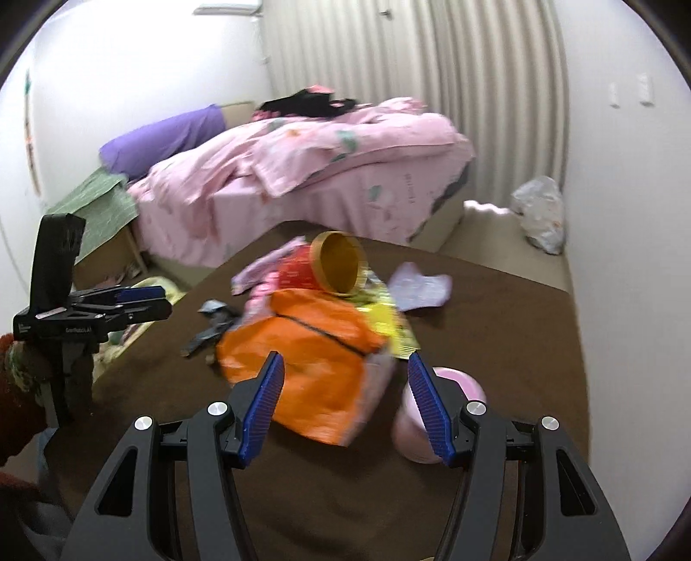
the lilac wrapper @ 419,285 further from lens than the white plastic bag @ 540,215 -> no
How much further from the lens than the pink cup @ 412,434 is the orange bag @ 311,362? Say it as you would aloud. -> forty-four millimetres
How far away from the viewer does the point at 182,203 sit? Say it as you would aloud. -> six hundred thirty-two millimetres
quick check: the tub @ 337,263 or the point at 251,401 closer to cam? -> the point at 251,401
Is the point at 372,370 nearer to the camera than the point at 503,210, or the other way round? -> the point at 372,370
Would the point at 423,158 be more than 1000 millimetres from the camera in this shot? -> no
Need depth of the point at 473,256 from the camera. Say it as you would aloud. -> one thousand two hundred ninety-one millimetres
